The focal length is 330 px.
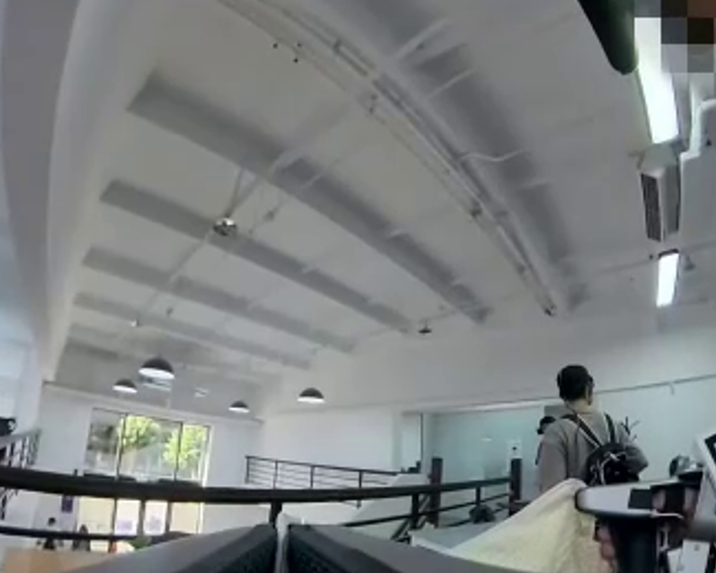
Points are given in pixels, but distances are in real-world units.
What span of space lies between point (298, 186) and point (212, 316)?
365.1 cm

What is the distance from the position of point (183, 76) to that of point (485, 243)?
11.854 ft

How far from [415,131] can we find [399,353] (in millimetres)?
4905

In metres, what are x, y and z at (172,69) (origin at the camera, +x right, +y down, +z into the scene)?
(-1.255, -1.698, 2.119)

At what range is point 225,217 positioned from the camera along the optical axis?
2.594 meters

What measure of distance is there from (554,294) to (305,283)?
136.63 inches

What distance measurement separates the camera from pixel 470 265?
4659 mm

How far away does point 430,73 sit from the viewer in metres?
2.224

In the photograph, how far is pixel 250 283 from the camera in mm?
5103

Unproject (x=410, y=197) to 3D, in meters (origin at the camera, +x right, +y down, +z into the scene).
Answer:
(0.551, -0.919, 3.557)

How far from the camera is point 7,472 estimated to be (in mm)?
642

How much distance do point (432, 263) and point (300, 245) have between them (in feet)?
5.842

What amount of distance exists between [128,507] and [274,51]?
919.2cm

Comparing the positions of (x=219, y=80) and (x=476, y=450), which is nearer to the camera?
(x=219, y=80)

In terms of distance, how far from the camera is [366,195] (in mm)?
3529

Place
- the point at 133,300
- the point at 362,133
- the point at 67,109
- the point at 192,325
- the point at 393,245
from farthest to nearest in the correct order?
1. the point at 192,325
2. the point at 133,300
3. the point at 393,245
4. the point at 362,133
5. the point at 67,109

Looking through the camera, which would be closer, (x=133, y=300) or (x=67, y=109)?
(x=67, y=109)

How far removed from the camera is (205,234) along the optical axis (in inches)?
149.78

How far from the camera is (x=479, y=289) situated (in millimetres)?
5273

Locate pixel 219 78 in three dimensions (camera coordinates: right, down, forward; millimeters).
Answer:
(-943, -1615, 2260)

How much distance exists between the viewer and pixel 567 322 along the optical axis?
17.327 ft

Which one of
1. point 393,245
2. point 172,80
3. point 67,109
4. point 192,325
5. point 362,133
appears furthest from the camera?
point 192,325

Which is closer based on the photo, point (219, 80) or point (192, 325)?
point (219, 80)
